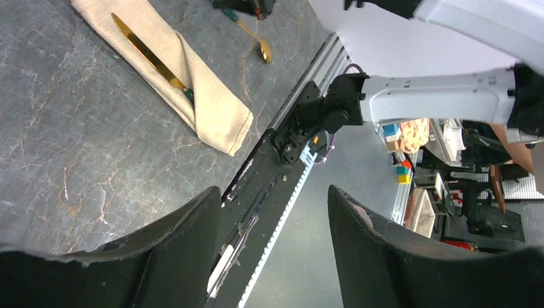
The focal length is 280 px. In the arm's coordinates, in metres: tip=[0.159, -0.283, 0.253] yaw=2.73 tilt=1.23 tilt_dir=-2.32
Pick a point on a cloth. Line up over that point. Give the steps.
Cloth: at (220, 117)
Spot straight below the gripper: (128, 203)
Offset right in the image ~ 0.103 m
Offset up in the image ~ 0.125 m
Image right, in the arm's axes = (cos(yaw), sin(yaw)) = (cos(2.73), sin(2.73)) = (-0.916, 0.400)
Image up, in the arm's axes = (-sin(yaw), cos(yaw)) = (-0.400, -0.916)
Move = offset right * image right + offset up * image up = 0.103 * (-0.916, 0.400) + 0.125 * (-0.400, -0.916) = (-0.144, -0.073) m
Goal = tip + move = (0.159, -0.283) + (-0.144, -0.073) = (0.015, -0.356) m
Length of the move = sqrt((-0.144)**2 + (-0.073)**2) = 0.161 m
Lined up before the move (within 0.02 m)? 0.161 >= 0.02, so no
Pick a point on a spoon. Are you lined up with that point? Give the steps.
Spoon: at (265, 46)
Spot straight below the gripper: (128, 203)
Offset right in the image ~ 0.201 m
Offset up in the image ~ 0.290 m
Image right, in the arm's axes = (cos(yaw), sin(yaw)) = (cos(2.73), sin(2.73)) = (-0.916, 0.400)
Image up, in the arm's axes = (-sin(yaw), cos(yaw)) = (-0.400, -0.916)
Move = offset right * image right + offset up * image up = 0.201 * (-0.916, 0.400) + 0.290 * (-0.400, -0.916) = (-0.300, -0.185) m
Goal = tip + move = (0.159, -0.283) + (-0.300, -0.185) = (-0.141, -0.468) m
Length of the move = sqrt((-0.300)**2 + (-0.185)**2) = 0.352 m
Lined up (within 0.02 m)? 0.352 >= 0.02, so no
